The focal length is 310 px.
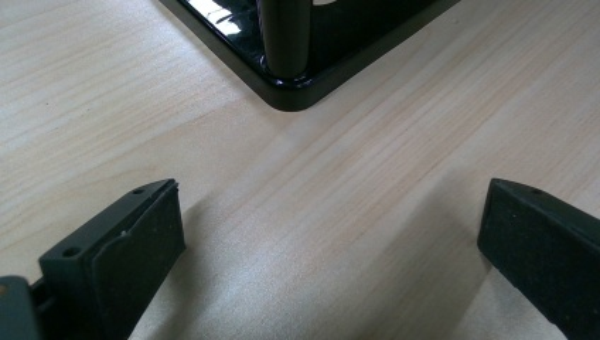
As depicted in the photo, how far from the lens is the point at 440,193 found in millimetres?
105

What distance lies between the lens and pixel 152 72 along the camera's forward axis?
12.7 cm

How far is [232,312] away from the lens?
0.088 metres

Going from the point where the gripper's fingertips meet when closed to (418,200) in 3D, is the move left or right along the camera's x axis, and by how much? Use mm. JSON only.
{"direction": "right", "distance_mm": 30}

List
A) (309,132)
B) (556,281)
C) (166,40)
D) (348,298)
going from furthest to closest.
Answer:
(166,40) > (309,132) > (348,298) > (556,281)

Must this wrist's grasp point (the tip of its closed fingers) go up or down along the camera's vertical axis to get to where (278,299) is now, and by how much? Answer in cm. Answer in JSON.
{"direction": "down", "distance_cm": 3.0}

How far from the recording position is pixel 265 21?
0.093m

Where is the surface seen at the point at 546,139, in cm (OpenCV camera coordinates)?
(9.3, -1.2, 11.5)

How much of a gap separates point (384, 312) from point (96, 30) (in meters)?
0.164

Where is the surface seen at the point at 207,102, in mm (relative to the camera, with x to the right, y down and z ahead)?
(-37, -26, 120)

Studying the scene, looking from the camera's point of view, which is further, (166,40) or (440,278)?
(166,40)

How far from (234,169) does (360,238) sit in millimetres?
49

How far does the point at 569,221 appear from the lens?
6.2 centimetres

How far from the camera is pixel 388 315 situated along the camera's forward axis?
0.088 m

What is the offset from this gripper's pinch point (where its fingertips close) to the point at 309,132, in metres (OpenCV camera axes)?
(-0.006, -0.022, 0.001)

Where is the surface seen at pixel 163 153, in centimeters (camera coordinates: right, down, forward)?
(-4.9, -0.6, 11.0)

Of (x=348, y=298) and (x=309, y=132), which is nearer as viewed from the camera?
(x=348, y=298)

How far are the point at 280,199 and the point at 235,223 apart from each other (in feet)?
0.055

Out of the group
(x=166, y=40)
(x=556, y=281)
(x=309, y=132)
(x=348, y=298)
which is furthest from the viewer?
(x=166, y=40)

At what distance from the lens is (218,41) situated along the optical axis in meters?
0.123

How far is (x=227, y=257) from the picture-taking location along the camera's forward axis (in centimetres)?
9.5

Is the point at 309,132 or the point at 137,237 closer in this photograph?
the point at 137,237

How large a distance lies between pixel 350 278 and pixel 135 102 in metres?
0.103

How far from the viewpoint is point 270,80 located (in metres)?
0.110

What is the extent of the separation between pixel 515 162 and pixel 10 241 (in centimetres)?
17.2

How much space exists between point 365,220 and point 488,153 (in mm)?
54

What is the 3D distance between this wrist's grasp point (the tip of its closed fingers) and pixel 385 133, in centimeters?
3.1
